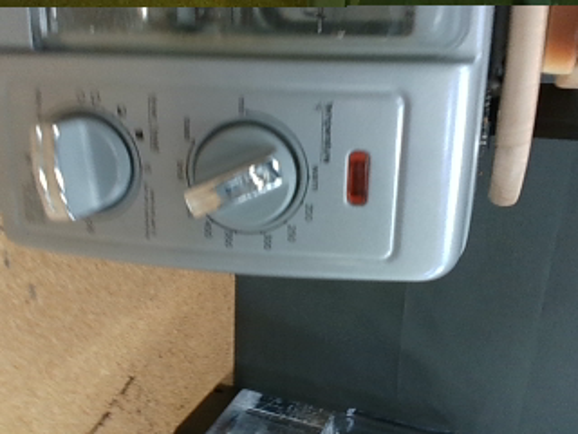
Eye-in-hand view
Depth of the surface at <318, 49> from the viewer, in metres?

~0.186 m

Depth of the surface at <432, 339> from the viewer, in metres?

~0.560 m

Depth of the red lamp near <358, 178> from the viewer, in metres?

~0.190 m

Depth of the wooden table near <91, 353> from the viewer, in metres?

~0.404 m

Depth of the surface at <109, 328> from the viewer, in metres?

~0.419 m

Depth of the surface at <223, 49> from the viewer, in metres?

~0.189 m

